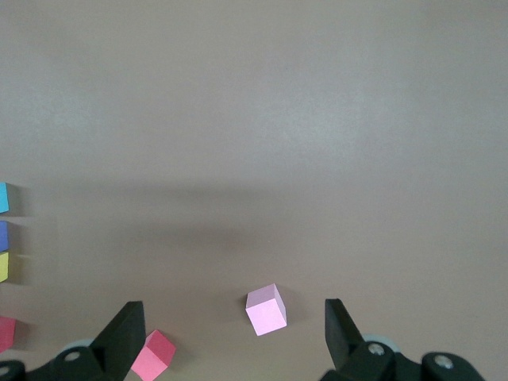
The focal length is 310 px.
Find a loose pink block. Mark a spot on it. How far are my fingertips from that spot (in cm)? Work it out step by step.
Where the fingertips would meet: at (235, 303), depth: about 16.4 cm
Loose pink block: at (266, 309), depth: about 56.7 cm
Ahead = object depth - fingertip depth = 56.7 - 16.4 = 40.3 cm
Right of the fingertips: about 3.0 cm
Down from the fingertips: about 15.7 cm
Straight-line distance = sqrt(ahead^2 + right^2 + down^2) = sqrt(40.3^2 + 3.0^2 + 15.7^2) = 43.4 cm
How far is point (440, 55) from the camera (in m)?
0.55
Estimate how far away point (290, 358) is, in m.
0.65
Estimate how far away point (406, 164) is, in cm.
58.0
